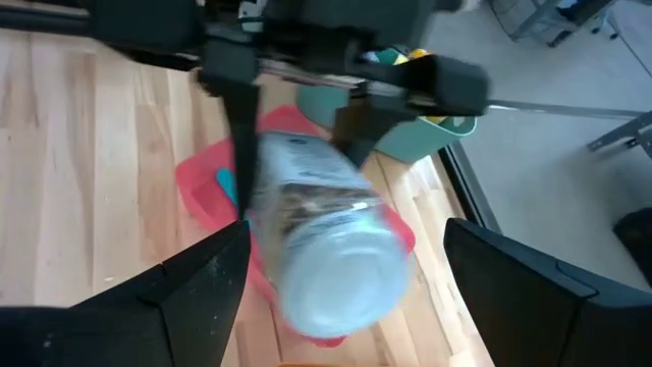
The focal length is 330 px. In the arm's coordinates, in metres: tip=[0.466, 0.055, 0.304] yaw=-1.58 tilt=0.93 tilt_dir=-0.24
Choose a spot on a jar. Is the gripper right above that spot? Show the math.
Jar: at (326, 266)
Going straight down, the gripper lands at: (359, 240)
Gap right in the image ~ -0.009 m
Gap up in the image ~ -0.008 m
Image right, in the arm's axes = (cos(yaw), sin(yaw)) = (cos(-1.58), sin(-1.58)) = (-0.009, -1.000)
Image up, in the arm's axes = (-sin(yaw), cos(yaw)) = (1.000, -0.009)
Move = gap right * image right + gap up * image up = -0.009 * (-0.009, -1.000) + (-0.008) * (1.000, -0.009) = (-0.008, 0.009) m
Goal = tip + move = (0.466, 0.055) + (-0.008, 0.009) = (0.458, 0.064) m
Length of the move = sqrt((-0.008)**2 + 0.009**2) = 0.012 m
Lined up (within 0.02 m)? 0.012 < 0.02, so yes
